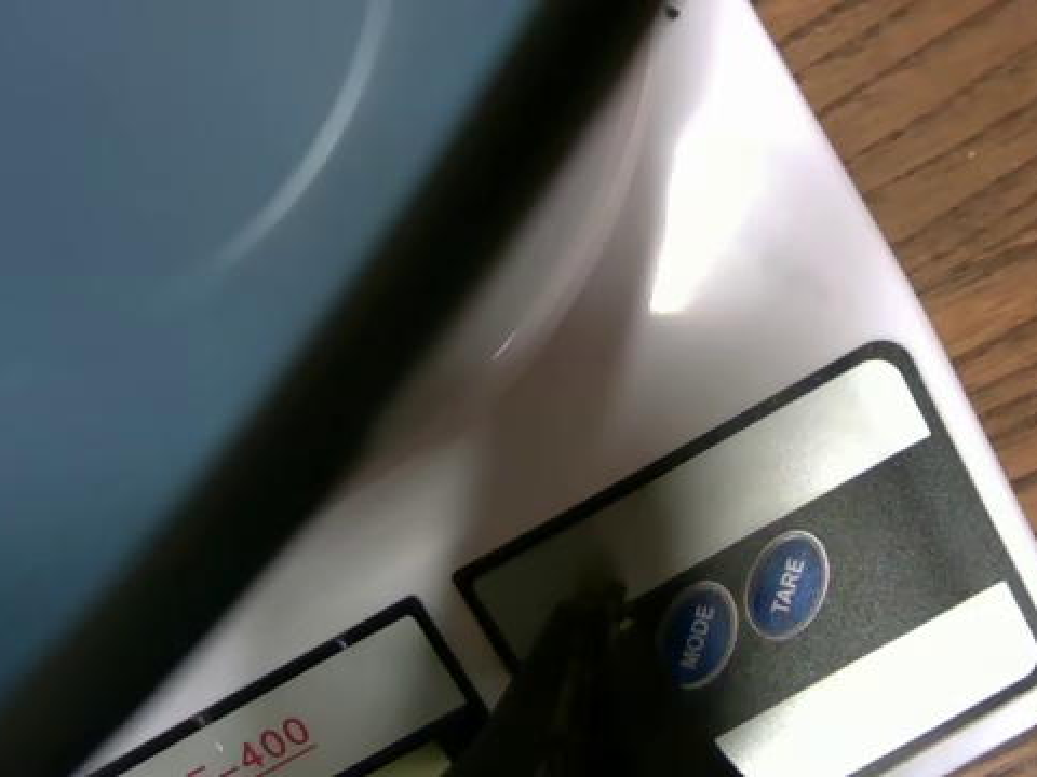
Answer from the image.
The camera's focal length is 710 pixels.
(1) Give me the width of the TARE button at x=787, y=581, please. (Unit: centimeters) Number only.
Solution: 1.1
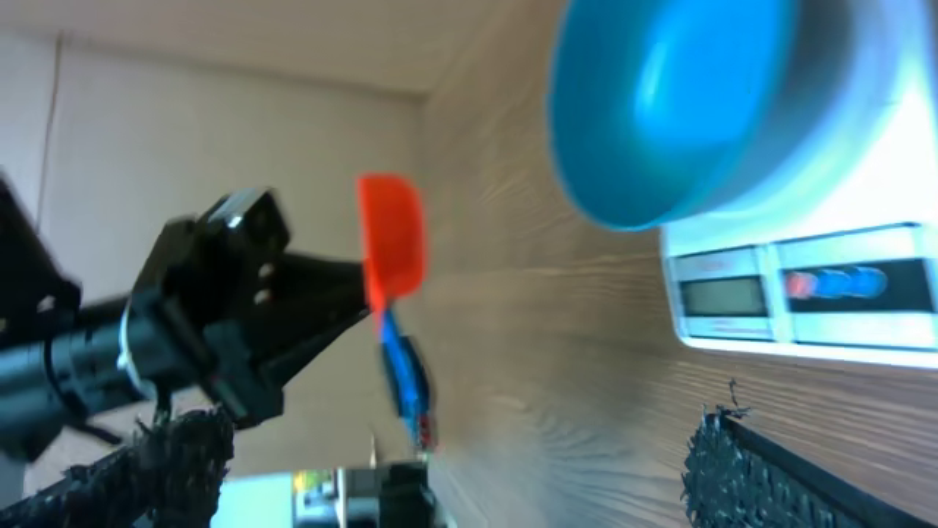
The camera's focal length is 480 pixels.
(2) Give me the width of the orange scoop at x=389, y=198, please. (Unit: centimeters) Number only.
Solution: 2.8
